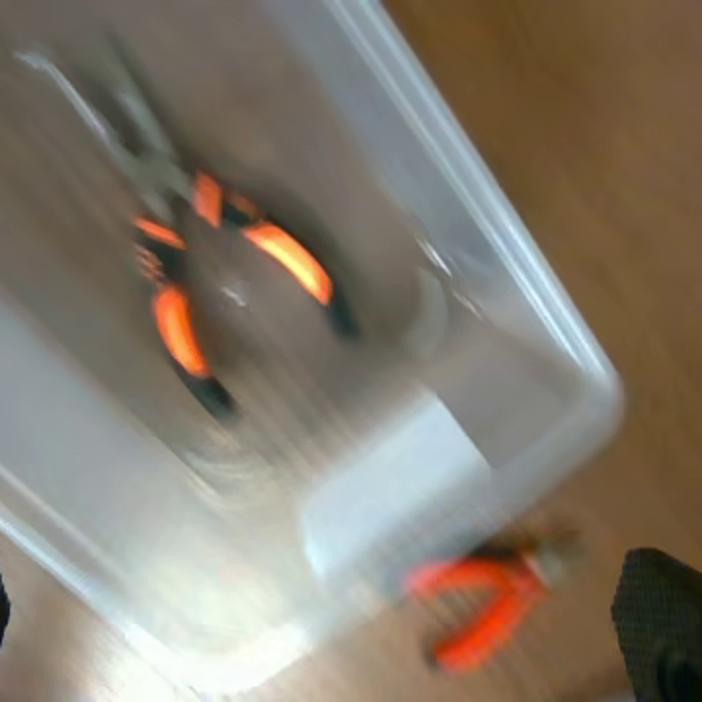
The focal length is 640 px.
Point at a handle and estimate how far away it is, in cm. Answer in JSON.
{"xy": [158, 246], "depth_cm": 27.8}
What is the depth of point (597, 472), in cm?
33.9
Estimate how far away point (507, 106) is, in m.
0.28
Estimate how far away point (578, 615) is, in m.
0.37
